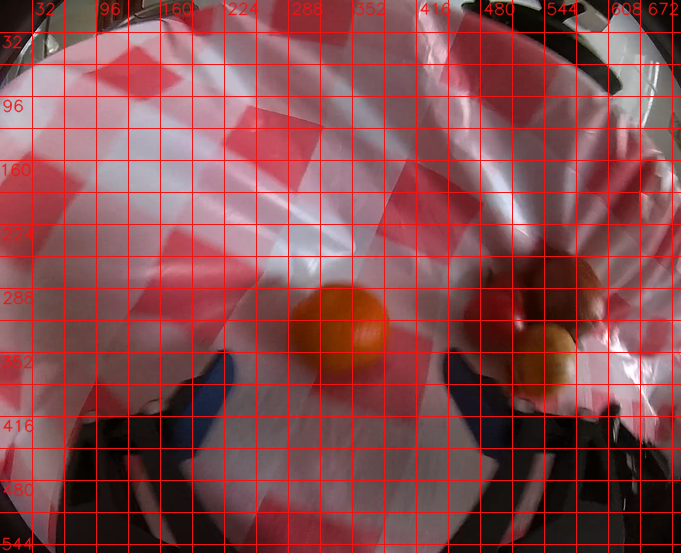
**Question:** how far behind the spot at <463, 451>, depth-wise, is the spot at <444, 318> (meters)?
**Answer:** The spot at <444, 318> sits 0.052m further back.

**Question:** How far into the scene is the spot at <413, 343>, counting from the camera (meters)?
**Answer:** It's about 0.144m away.

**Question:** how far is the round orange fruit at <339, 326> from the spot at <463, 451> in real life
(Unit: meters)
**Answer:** About 0.098m apart.

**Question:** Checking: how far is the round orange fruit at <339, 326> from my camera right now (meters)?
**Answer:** Its depth is about 0.105m.

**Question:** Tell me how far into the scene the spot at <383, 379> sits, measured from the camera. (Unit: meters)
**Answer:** 0.129m.

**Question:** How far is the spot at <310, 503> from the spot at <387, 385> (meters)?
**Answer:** That's roughly 0.072m.

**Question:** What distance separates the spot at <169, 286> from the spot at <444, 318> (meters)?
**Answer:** 0.160m

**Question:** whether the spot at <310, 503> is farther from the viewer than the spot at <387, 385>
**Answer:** No

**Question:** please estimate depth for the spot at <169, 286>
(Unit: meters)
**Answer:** 0.109m from the camera.

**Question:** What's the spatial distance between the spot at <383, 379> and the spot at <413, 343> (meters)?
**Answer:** About 0.029m apart.

